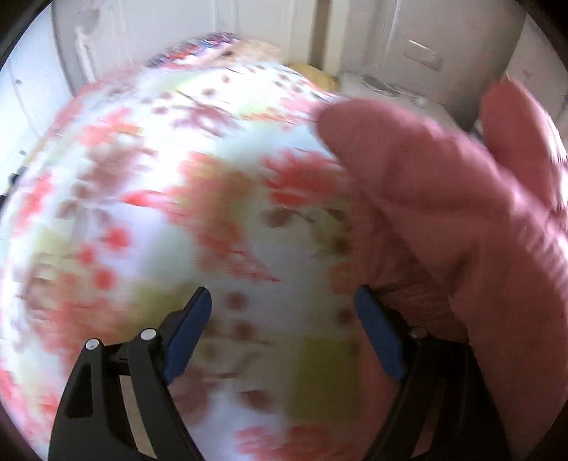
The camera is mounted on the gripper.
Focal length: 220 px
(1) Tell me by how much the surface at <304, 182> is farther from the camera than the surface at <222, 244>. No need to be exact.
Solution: about 3 centimetres
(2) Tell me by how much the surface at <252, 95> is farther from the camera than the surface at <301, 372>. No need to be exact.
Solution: about 10 centimetres
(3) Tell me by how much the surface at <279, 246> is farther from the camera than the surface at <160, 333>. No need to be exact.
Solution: about 6 centimetres
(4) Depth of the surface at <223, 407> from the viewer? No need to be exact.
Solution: about 8 centimetres
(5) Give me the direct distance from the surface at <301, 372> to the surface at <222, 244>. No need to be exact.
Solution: about 8 centimetres
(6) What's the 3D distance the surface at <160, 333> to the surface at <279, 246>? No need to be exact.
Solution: about 8 centimetres
